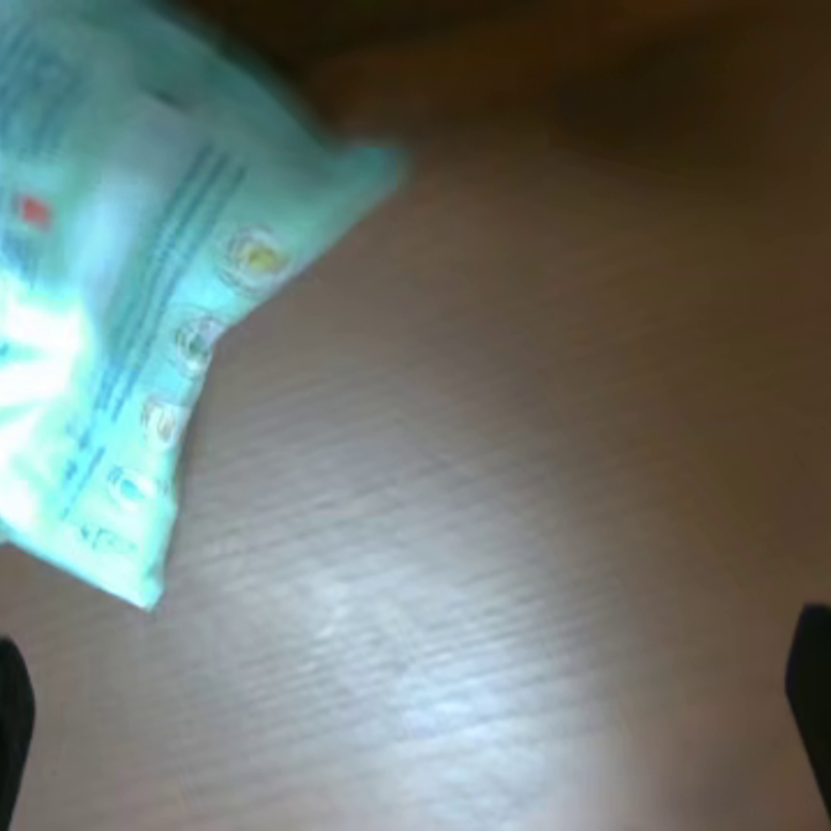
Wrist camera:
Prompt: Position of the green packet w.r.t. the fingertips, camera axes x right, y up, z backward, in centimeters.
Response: (-4.1, 7.4, -3.8)

